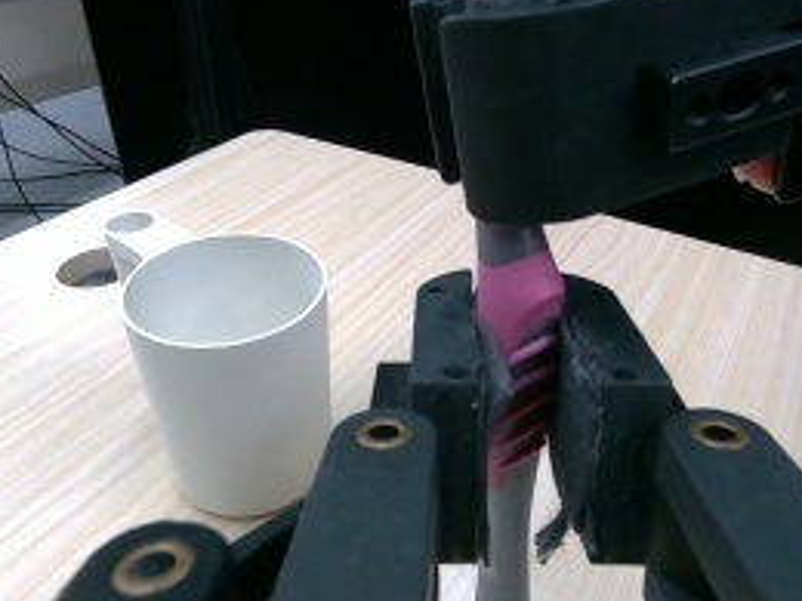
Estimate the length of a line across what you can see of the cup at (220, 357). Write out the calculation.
Physical size ≈ 6.5 cm
Opposite edges: (142, 375), (326, 334)
Size in the image = √((326 − 142)² + (375 − 334)²) = 189 px
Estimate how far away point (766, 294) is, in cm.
42.9
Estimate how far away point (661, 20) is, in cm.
8.8
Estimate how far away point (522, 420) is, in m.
0.093
